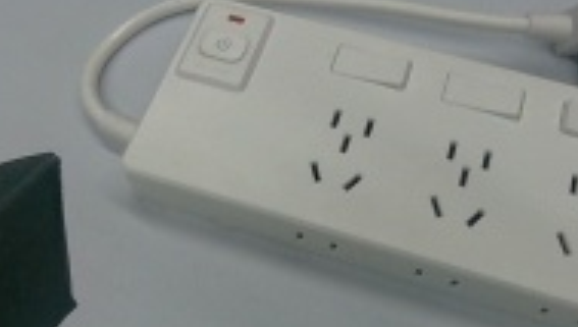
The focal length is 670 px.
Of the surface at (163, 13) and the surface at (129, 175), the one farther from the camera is the surface at (163, 13).
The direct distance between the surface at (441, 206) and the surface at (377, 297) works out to 4.1 centimetres.
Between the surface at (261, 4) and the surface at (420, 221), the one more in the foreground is the surface at (420, 221).
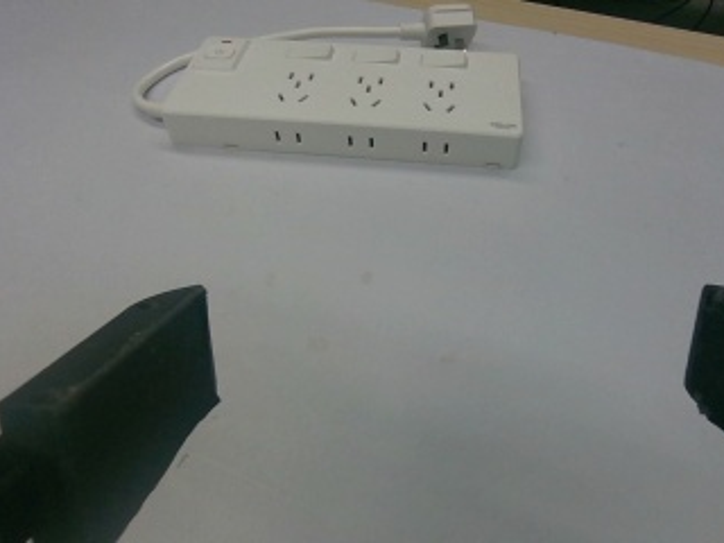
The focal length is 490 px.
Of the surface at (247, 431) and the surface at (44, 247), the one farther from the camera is the surface at (44, 247).
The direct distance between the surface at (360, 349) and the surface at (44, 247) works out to 17.9 centimetres.
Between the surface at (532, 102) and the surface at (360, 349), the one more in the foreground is the surface at (360, 349).
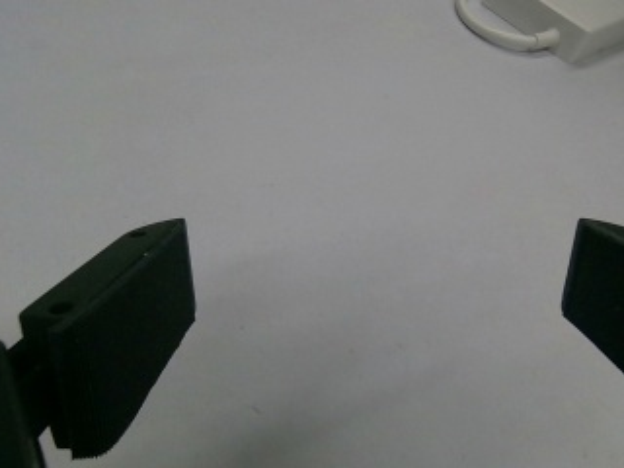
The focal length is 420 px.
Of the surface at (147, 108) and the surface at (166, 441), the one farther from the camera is the surface at (147, 108).
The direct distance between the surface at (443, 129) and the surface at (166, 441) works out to 18.6 centimetres.
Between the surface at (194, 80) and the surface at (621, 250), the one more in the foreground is the surface at (621, 250).
